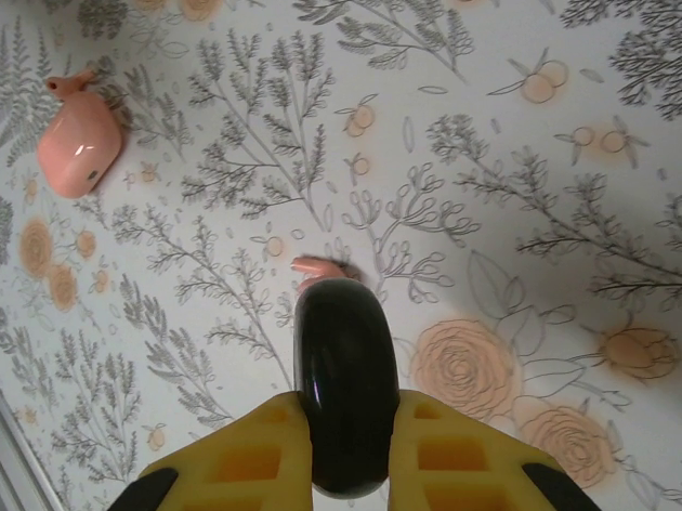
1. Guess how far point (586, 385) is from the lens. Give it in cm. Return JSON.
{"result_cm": 13.8}
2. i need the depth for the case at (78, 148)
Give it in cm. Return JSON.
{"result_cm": 23.3}
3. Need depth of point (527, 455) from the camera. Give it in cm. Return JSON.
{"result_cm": 6.5}
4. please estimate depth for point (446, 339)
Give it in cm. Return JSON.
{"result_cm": 15.9}
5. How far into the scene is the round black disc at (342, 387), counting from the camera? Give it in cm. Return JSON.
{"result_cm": 8.0}
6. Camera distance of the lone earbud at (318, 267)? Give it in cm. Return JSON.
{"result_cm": 18.1}
